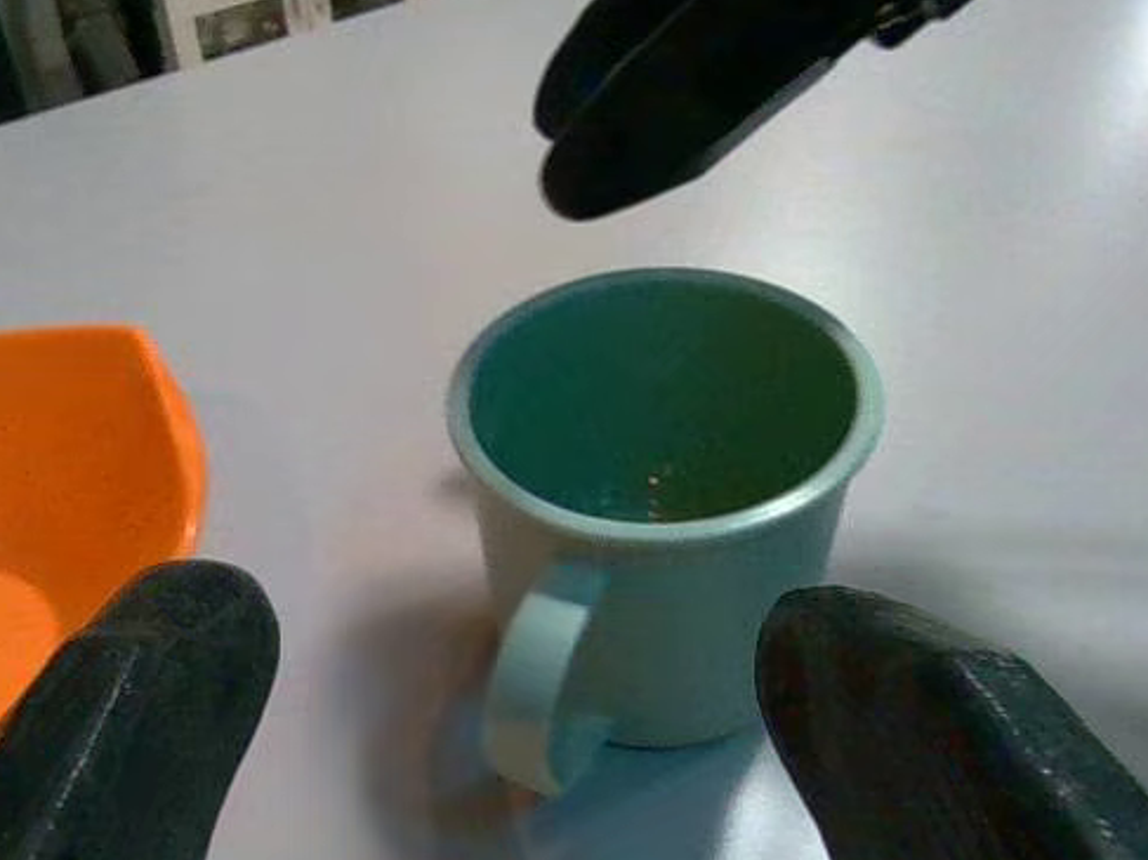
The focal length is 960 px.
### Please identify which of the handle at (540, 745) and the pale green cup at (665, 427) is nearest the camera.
The handle, I think.

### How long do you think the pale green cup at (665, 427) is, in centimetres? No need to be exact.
Roughly 11 centimetres at its longest.

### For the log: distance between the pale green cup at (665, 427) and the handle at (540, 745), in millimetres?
Just about 93 millimetres.

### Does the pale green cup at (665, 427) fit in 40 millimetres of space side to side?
no

